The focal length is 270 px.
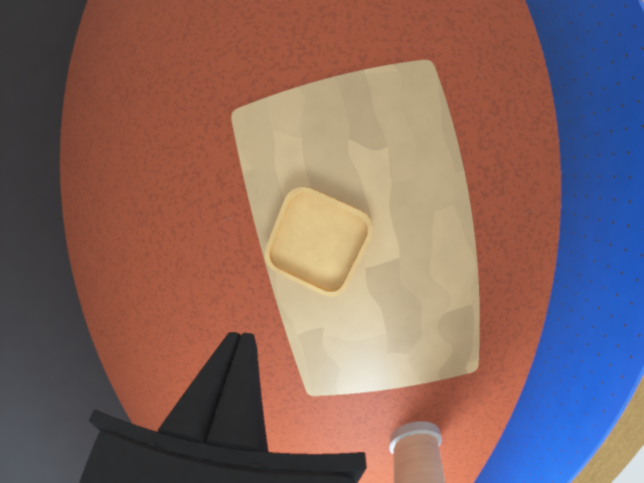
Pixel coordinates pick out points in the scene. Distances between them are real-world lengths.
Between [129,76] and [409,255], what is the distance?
53.6 cm

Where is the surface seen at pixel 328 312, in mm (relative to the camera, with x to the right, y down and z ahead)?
(8, 91, 337)

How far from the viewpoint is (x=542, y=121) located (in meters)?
0.241

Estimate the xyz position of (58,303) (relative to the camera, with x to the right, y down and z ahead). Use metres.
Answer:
(-0.599, 0.141, 0.393)

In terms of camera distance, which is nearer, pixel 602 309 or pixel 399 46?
pixel 399 46

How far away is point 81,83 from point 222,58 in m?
0.406

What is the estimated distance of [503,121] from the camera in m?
0.254

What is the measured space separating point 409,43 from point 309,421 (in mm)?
577

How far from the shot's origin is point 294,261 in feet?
1.076

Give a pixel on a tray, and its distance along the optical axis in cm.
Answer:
(318,240), 31.8 cm

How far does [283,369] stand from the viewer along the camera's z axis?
1.221 ft

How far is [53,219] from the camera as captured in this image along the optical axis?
1.281 ft

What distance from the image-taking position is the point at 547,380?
42.0 centimetres

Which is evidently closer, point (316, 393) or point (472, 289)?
point (472, 289)

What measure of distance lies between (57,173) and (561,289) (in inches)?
46.12

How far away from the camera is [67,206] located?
1.335ft

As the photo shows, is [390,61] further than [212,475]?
Yes

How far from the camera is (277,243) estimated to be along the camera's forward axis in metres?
0.327
